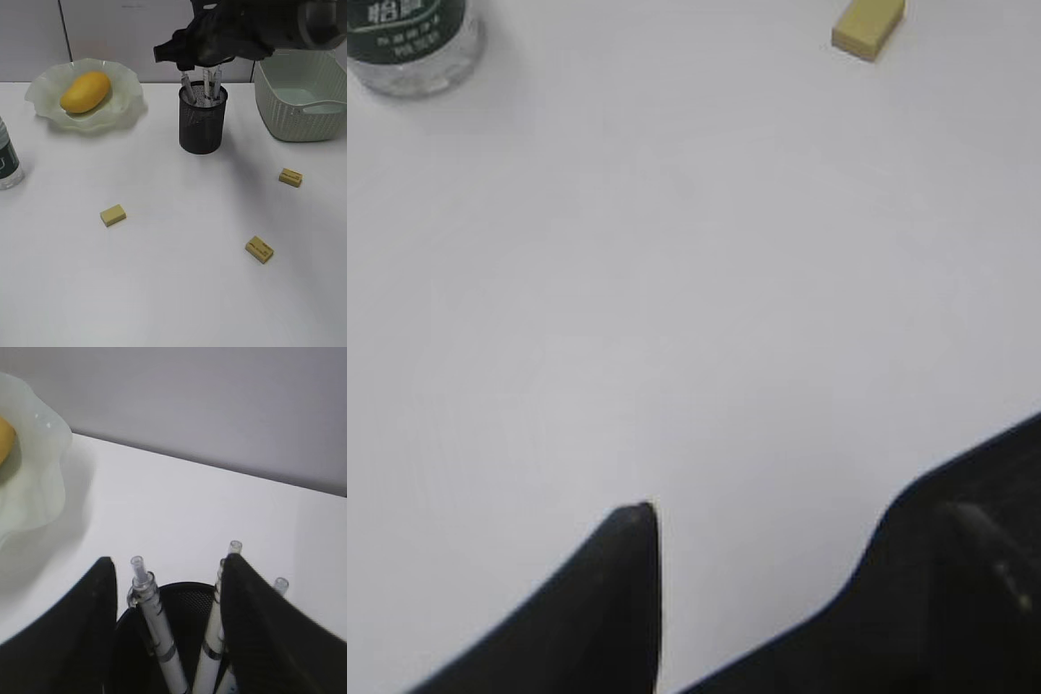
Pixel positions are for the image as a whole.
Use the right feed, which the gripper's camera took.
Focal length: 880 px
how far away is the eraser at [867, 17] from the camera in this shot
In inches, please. around 14.9 in
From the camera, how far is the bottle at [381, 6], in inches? around 13.2 in
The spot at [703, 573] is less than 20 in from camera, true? yes
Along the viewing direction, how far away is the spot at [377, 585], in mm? around 312 mm
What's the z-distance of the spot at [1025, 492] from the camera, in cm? around 95.5 cm
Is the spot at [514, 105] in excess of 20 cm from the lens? yes
